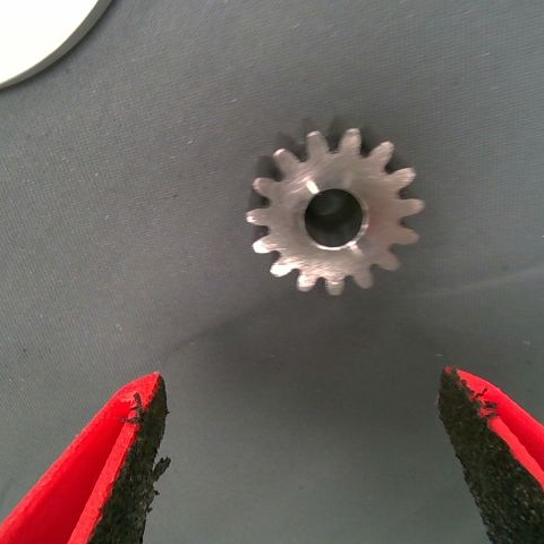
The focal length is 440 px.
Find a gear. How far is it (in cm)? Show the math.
Position in the image: (338, 187)
Endpoints: (317, 132), (349, 274)
Size in the image = sqrt((349 - 317)^2 + (274 - 132)^2) = 146 px
Real size ≈ 3.6 cm
Depth = focal length * real size / size in the image = 440 * 3.6 / 146 = 10.8 cm
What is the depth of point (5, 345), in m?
0.152
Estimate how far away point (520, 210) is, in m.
0.127
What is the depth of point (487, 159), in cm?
12.1
